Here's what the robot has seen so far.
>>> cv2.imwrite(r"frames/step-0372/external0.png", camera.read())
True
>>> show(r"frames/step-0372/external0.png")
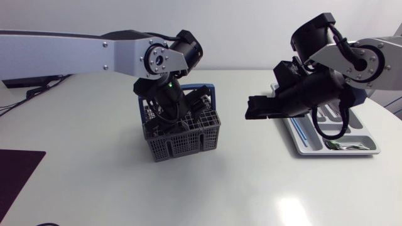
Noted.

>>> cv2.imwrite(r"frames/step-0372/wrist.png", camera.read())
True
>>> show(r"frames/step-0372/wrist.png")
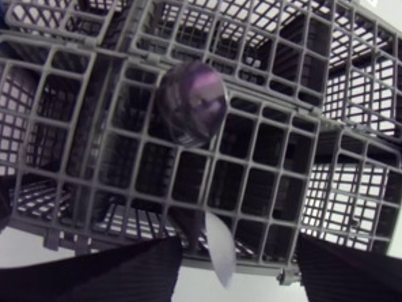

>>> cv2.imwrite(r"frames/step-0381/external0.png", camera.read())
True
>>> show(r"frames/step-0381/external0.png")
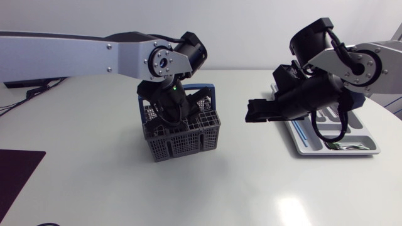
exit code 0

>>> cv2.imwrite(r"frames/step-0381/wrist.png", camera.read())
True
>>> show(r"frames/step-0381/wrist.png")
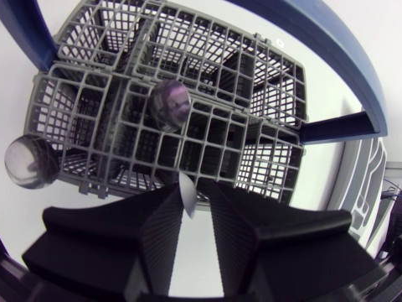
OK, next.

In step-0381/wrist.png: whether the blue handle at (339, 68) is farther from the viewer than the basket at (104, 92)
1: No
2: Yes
1: No
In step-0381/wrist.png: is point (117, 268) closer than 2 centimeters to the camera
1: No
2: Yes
1: No
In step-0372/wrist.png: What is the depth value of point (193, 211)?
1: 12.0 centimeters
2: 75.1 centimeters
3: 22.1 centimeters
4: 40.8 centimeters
1: 12.0 centimeters
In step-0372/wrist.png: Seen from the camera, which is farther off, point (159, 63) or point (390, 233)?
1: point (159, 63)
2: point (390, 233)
2: point (390, 233)
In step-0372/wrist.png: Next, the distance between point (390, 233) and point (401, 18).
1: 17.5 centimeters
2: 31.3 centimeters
2: 31.3 centimeters
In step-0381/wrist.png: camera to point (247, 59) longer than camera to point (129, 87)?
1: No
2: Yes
2: Yes
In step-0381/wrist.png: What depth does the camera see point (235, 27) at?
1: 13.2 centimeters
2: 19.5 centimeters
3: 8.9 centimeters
1: 13.2 centimeters
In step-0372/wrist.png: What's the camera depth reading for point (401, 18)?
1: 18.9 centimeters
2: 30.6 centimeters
2: 30.6 centimeters
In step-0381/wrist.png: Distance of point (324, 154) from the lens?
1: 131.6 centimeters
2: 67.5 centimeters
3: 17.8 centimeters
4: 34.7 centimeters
4: 34.7 centimeters
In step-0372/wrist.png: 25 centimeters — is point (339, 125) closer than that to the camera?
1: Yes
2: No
1: Yes
